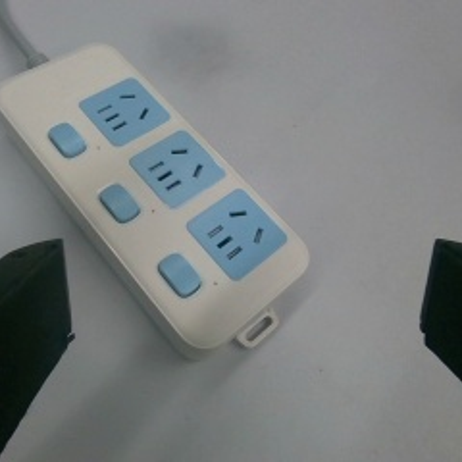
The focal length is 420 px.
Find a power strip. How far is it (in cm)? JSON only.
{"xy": [206, 255], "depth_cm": 18.2}
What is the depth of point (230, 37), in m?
0.284
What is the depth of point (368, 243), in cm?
22.9
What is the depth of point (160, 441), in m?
0.174
